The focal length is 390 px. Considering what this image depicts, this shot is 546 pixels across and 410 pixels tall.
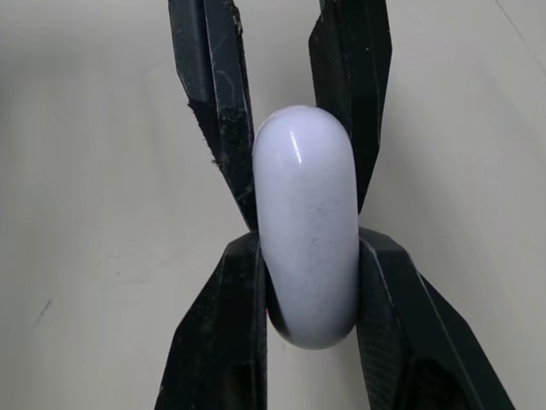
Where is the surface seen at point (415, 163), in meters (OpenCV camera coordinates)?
(0.089, -0.026, 0.244)

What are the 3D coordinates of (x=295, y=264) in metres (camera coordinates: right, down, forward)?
(0.004, 0.011, 0.073)

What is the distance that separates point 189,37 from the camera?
81 mm

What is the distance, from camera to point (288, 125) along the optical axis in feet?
0.245

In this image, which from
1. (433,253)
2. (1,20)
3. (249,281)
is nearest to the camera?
(249,281)

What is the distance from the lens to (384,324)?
66mm

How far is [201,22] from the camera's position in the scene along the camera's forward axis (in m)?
0.081

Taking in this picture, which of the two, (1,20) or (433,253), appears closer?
(433,253)

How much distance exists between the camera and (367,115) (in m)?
0.088

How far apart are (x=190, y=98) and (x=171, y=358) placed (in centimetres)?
5.0

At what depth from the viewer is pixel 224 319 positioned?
2.50 inches

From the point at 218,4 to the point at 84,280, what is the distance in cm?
18.8

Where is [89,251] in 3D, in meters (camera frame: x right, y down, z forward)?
(-0.107, 0.027, 0.227)

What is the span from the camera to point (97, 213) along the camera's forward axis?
23.6cm

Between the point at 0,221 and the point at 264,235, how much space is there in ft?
0.753

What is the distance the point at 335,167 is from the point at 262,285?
0.026 m

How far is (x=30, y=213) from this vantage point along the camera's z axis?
23.8cm

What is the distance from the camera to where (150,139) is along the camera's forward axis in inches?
10.04

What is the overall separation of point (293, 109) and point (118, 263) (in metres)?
0.180

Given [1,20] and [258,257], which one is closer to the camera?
[258,257]

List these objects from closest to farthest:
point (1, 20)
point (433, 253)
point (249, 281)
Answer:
point (249, 281), point (433, 253), point (1, 20)

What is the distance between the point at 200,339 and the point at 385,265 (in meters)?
0.035

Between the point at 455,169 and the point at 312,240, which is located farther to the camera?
the point at 455,169
